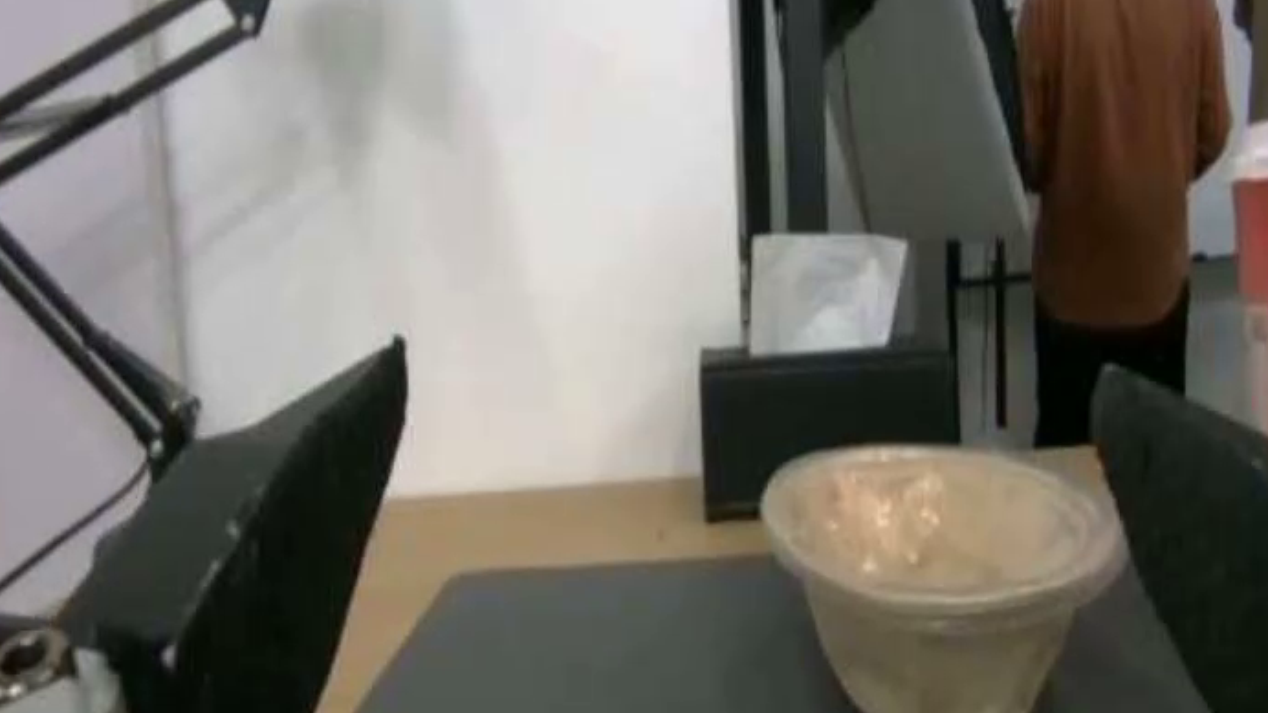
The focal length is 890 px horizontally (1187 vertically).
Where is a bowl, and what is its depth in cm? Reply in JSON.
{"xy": [933, 609], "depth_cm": 31.4}
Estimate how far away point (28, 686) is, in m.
0.075
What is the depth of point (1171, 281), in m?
2.085
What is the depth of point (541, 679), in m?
0.456
